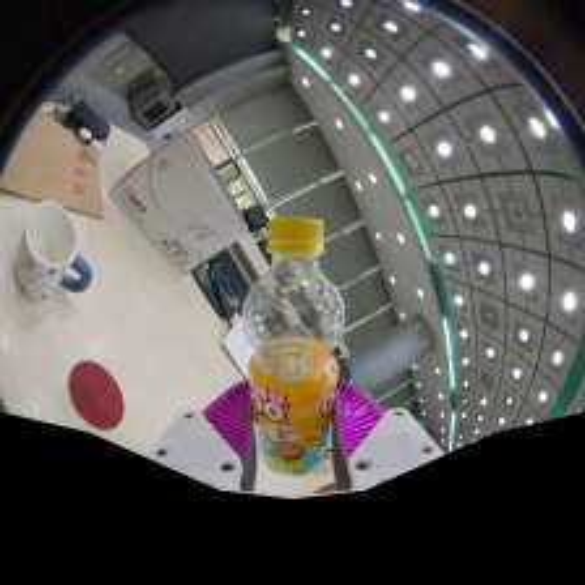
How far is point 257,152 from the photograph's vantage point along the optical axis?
435.9 cm

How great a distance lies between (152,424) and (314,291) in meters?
0.318

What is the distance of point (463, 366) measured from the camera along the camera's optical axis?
3389mm

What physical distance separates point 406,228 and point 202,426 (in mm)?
4285

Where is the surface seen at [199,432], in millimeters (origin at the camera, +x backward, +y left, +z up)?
(-80, 41, -62)

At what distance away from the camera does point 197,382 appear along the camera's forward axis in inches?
16.16

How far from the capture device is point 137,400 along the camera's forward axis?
0.240 meters

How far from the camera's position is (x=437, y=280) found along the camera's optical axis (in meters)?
3.477

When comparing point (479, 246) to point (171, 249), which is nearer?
point (171, 249)

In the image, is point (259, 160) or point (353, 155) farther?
point (259, 160)

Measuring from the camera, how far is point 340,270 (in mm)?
5775

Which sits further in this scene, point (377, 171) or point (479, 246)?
point (377, 171)

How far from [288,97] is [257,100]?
0.734 m

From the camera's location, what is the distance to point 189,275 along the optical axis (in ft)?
2.066

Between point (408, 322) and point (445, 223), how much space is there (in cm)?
291.6

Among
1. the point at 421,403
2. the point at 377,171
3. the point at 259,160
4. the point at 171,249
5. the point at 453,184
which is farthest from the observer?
the point at 421,403

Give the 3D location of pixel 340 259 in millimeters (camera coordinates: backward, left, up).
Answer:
(-5666, -1214, 810)

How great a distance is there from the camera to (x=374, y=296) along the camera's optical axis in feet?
20.361

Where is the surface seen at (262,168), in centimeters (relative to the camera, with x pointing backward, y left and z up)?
(-452.7, 67.5, 274.3)

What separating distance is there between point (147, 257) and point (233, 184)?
4820 mm

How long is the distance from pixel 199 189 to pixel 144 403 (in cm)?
43.1

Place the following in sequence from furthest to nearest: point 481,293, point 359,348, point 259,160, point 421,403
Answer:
point 421,403 > point 359,348 > point 259,160 > point 481,293

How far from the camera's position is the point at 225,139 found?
13.410 ft
